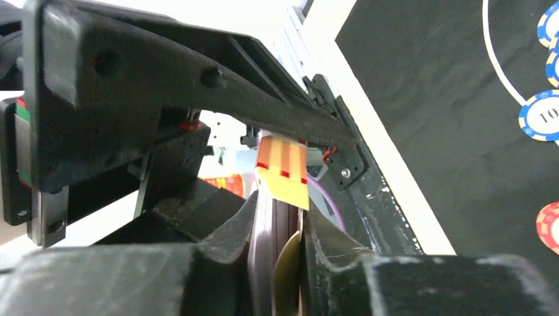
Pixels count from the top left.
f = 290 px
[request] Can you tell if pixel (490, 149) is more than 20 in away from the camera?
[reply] no
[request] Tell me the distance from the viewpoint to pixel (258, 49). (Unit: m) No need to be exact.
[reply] 0.15 m
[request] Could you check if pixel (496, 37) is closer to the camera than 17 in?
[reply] yes
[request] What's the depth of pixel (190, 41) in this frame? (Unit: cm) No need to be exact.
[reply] 11 cm
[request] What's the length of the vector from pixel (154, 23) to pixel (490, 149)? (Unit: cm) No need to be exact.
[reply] 29 cm
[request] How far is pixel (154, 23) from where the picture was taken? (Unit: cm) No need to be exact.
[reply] 9 cm
